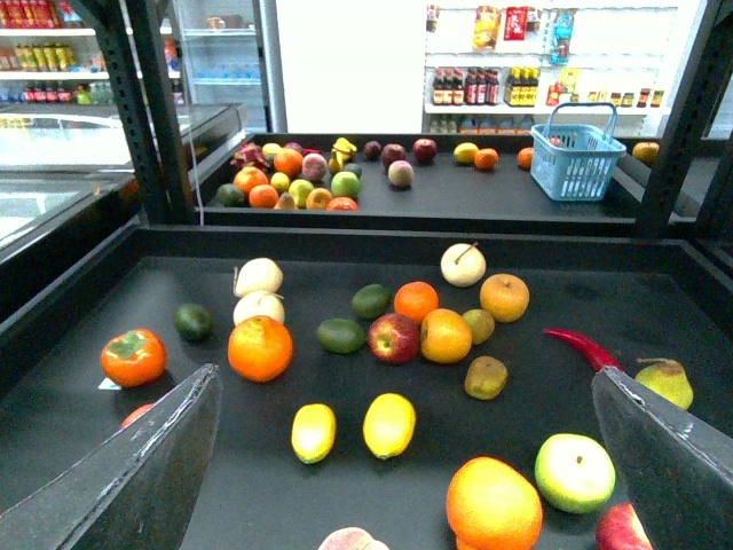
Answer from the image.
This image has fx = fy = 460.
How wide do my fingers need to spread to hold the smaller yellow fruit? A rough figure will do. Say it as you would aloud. six centimetres
